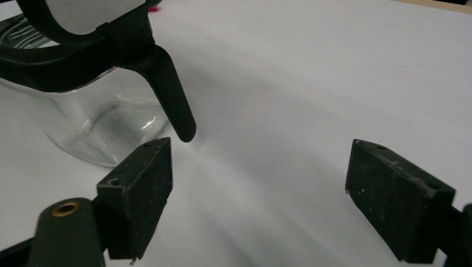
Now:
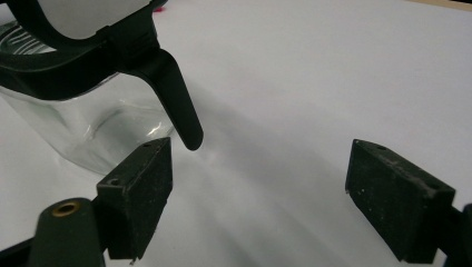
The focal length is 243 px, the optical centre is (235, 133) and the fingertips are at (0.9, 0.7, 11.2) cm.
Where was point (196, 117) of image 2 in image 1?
[190, 112]
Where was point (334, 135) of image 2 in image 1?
[329, 131]
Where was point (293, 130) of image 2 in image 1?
[286, 125]
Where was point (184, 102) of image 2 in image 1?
[178, 98]
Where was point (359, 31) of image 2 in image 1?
[352, 30]
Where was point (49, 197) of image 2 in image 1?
[47, 189]
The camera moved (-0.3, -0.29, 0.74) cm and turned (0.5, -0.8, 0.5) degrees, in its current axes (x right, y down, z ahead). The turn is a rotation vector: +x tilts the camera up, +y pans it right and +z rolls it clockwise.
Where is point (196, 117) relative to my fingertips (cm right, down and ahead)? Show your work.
Match in image 1: (190, 112)
Lens distortion: small
Corrected for the turn = (190, 112) rotated by (-0.5, 0.8, -0.5) degrees = (193, 115)
Shift in x = 193 − 196 = -3 px, too small to triangulate
Depth by eye ≈ 13.4 cm
Right of the camera = (x − centre x) × depth ÷ focal length = (196 − 235) × 13.4 ÷ 243 = -2.2 cm
Down from the camera = (y − centre y) × depth ÷ focal length = (117 − 133) × 13.4 ÷ 243 = -0.9 cm
Offset = (right, down, depth) − fingertips = (-2.2, -0.9, 13.4) − (0.9, 0.7, 11.2) = (-3.1, -1.6, 2.2) cm
Between the fingers? no
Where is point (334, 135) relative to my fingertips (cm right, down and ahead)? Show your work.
Match in image 1: (329, 131)
Lens distortion: small
Corrected for the turn = (329, 131) rotated by (-0.5, 0.8, -0.5) degrees = (333, 132)
Shift in y = 132 − 135 = -3 px, too small to triangulate
Depth by eye ≈ 16.8 cm
Right of the camera = (x − centre x) × depth ÷ focal length = (334 − 235) × 16.8 ÷ 243 = 6.8 cm
Down from the camera = (y − centre y) × depth ÷ focal length = (135 − 133) × 16.8 ÷ 243 = 0.1 cm
Offset = (right, down, depth) − fingertips = (6.8, 0.1, 16.8) − (0.9, 0.7, 11.2) = (5.9, -0.6, 5.6) cm
Between the fingers? no
